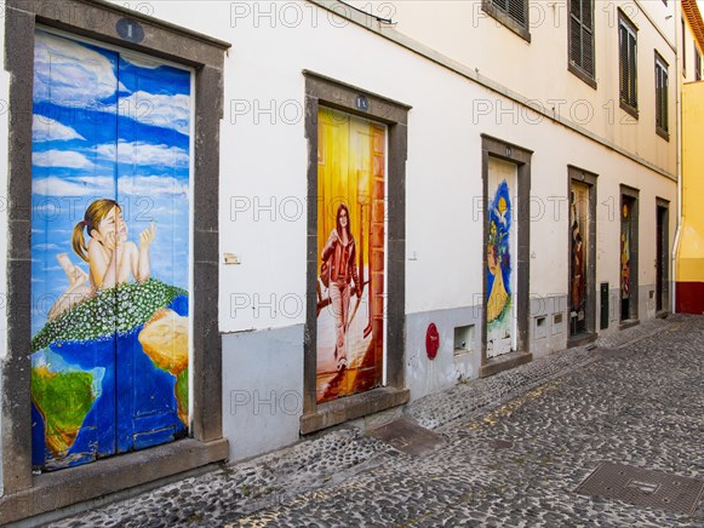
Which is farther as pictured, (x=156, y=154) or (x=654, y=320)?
(x=654, y=320)

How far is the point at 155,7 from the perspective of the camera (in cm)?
395

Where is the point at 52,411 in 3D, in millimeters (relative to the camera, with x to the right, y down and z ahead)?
(-1795, 883, 3645)

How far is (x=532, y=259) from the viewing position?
8.88m

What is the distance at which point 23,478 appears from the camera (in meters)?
3.34

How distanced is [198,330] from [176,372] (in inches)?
13.3

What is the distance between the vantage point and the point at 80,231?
12.4 feet

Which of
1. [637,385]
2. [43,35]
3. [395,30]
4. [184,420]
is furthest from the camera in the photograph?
[637,385]

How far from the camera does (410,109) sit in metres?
6.23

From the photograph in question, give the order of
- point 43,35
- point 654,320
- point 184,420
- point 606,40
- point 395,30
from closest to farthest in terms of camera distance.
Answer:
point 43,35 → point 184,420 → point 395,30 → point 606,40 → point 654,320

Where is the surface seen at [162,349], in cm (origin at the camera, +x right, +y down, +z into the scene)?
(-131, 59, 422)

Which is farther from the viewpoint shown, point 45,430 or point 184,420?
point 184,420

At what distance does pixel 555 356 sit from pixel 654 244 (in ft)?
24.2

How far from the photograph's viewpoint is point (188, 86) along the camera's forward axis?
436 centimetres

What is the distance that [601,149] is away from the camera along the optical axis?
445 inches

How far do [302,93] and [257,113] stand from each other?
55 cm

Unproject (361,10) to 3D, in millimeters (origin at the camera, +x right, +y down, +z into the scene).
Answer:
(89, -2325, 5583)

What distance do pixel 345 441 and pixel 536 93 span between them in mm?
6091

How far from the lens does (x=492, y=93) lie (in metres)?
7.77

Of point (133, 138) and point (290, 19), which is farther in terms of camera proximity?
point (290, 19)

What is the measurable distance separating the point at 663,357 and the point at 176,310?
329 inches

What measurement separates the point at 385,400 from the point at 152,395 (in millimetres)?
2366

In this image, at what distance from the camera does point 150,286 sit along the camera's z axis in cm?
414
